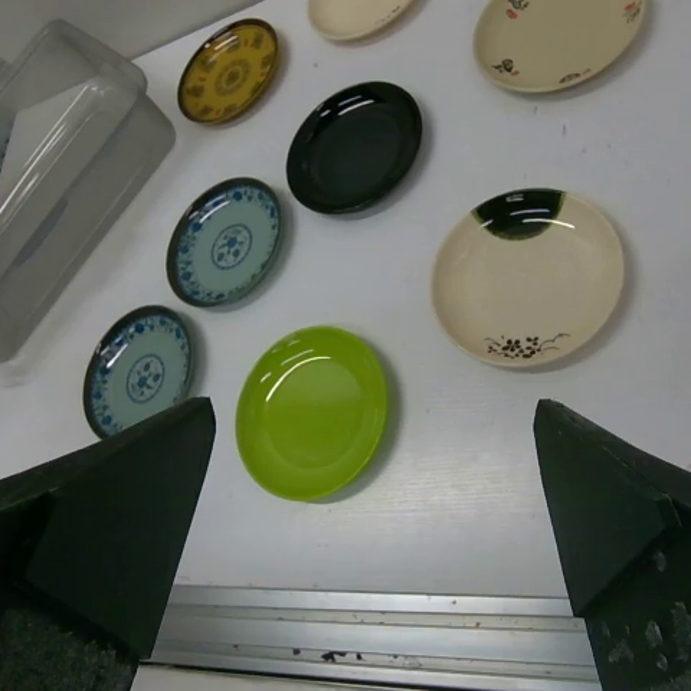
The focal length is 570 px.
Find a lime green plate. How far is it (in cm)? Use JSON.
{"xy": [311, 411], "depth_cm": 49.8}
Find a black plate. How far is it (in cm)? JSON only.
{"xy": [356, 144], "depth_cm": 57.2}
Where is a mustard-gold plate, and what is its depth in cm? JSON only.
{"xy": [231, 71], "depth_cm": 70.0}
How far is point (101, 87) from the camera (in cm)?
81.7
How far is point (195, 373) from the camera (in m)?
0.57
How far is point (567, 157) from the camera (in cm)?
47.5
